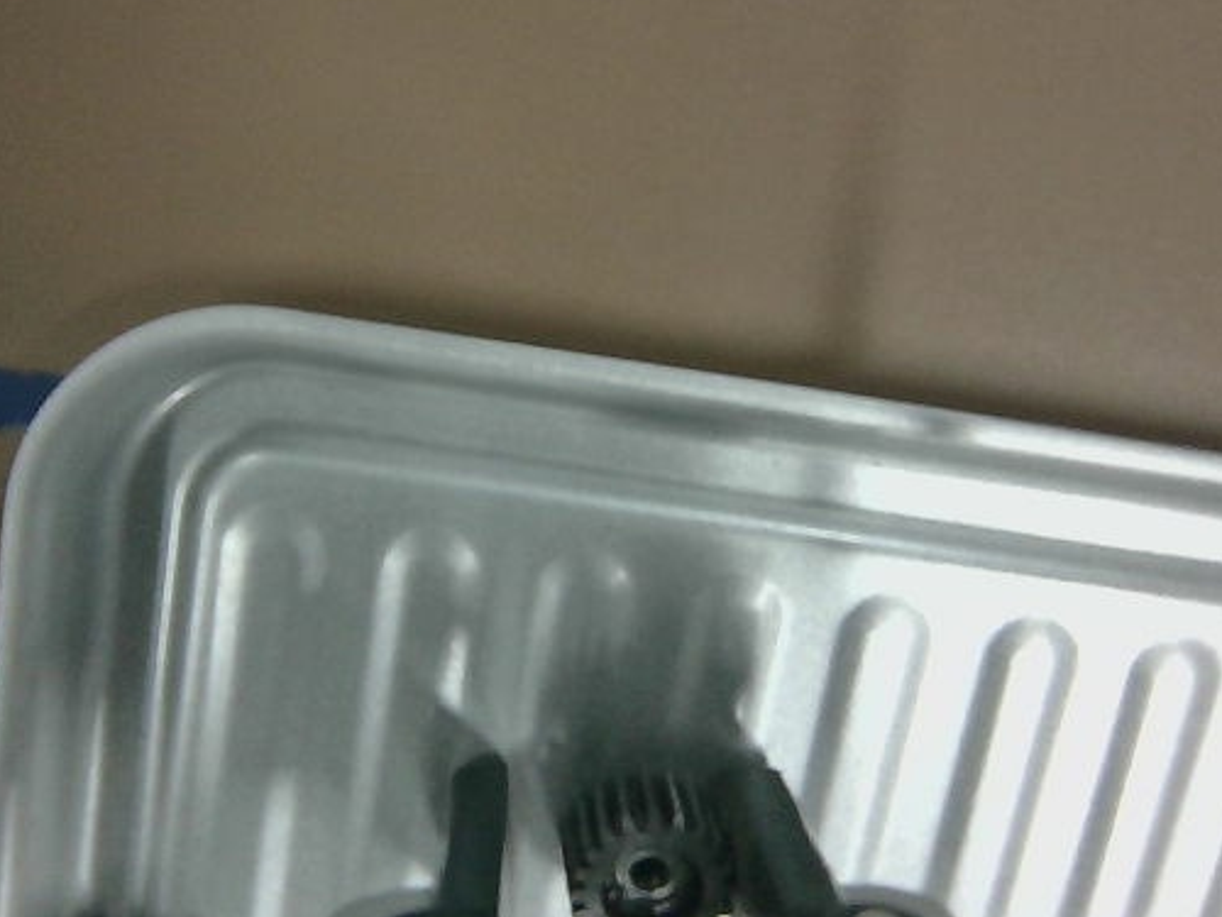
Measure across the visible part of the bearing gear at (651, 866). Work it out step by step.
Real size ≈ 2.0 cm
Endpoints: (567, 878), (727, 856)
Size in pixels = √((727 - 567)² + (878 - 856)²) = 162 px
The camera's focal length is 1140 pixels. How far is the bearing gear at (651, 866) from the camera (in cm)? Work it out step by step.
Depth = focal length · real size / size in pixels = 1140 · 2.0 / 162 = 14.1 cm
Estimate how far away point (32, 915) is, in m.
0.149
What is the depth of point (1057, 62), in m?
0.140
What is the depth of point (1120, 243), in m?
0.144
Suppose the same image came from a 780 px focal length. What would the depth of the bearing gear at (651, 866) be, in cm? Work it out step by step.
Depth = focal length · real size / size in pixels = 780 · 2.0 / 162 = 9.6 cm
